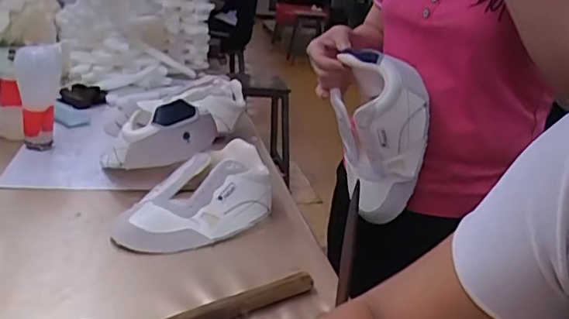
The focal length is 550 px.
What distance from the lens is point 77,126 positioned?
3.517 ft

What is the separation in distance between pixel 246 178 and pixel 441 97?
288mm

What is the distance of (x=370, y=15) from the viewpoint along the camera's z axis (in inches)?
38.82

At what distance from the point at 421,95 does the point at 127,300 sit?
1.432ft

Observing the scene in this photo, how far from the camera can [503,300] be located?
0.292 m

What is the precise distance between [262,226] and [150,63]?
2.613ft

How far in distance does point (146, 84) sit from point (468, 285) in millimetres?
1152

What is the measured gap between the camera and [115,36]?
56.00 inches

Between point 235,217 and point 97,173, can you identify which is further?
point 97,173

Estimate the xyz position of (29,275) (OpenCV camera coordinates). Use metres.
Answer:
(-0.288, 0.131, 0.620)

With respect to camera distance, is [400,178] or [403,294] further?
[400,178]

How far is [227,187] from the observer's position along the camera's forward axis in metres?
0.750

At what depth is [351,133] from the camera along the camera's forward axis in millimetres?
790

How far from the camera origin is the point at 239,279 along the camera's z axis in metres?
0.662

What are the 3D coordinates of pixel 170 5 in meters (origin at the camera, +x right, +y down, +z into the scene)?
(-0.318, -0.428, 1.526)

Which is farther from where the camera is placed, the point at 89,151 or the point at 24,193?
the point at 89,151

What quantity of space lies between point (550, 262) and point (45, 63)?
86.6cm

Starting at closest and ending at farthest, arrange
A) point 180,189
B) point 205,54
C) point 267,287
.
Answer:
1. point 267,287
2. point 180,189
3. point 205,54

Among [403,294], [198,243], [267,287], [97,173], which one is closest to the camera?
[403,294]

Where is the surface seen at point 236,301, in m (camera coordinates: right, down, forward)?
(-0.050, 0.149, 0.574)

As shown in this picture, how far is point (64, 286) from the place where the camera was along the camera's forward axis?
0.596m

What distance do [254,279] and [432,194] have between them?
284 millimetres

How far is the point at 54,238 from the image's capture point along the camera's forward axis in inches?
27.23
